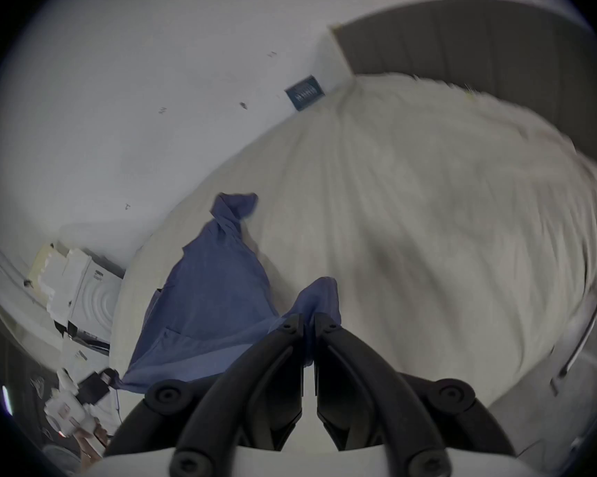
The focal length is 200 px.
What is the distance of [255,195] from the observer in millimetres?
511

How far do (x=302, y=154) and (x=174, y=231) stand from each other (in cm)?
66.5

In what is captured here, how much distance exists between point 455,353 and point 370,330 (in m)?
0.11

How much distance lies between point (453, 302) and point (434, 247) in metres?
0.08

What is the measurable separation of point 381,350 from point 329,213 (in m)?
0.23

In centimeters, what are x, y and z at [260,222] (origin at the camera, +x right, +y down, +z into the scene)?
(-8.5, -3.5, 43.6)

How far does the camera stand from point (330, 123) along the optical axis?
0.53 m

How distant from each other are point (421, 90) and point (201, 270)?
75.7 centimetres

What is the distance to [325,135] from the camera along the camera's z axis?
1.630 feet

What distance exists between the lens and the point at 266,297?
1.013 feet

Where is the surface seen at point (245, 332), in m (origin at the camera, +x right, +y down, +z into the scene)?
(-0.086, 0.151, 0.289)

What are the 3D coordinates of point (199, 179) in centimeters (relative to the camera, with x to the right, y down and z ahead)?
(-59.3, -34.9, 104.9)

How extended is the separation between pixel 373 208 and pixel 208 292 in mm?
371

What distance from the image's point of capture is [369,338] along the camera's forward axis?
0.677 feet

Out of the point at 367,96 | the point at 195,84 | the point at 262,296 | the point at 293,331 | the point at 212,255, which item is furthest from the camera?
the point at 195,84

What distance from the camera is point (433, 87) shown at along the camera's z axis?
338 millimetres

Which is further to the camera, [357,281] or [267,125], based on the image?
[267,125]

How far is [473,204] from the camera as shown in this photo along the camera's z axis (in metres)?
0.20

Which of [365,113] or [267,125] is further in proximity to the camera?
[267,125]

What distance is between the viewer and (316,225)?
34.4 centimetres

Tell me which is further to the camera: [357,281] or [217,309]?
[217,309]

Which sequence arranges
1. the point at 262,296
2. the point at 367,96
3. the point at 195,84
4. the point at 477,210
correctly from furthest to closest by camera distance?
the point at 195,84 → the point at 367,96 → the point at 262,296 → the point at 477,210

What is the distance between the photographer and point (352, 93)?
590mm
